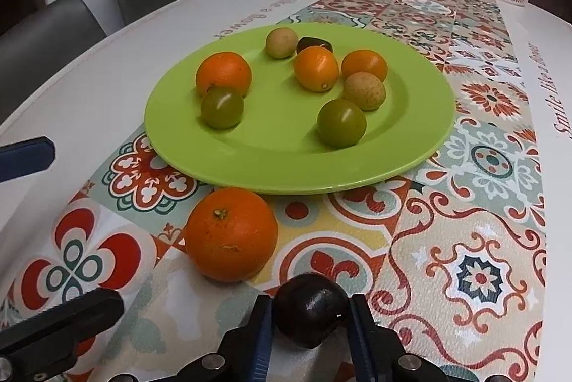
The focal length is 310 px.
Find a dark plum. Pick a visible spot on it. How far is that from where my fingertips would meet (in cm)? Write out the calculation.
Where the fingertips would meet: pixel (313, 305), depth ≈ 12.9 cm
Dark plum: pixel (310, 310), depth ≈ 10.6 cm
Ahead = object depth − fingertip depth = 10.6 − 12.9 = -2.3 cm
Right of the fingertips ≈ -0.1 cm
Down from the fingertips ≈ -0.5 cm
Distance = √(ahead² + right² + down²) = √((-2.3)² + (-0.1)² + (-0.5)²) = 2.4 cm
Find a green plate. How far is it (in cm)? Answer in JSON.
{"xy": [407, 154], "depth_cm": 15.4}
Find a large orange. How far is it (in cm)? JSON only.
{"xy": [231, 240], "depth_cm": 11.6}
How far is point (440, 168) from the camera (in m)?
0.176
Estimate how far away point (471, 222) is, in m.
0.154
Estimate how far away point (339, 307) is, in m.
0.111
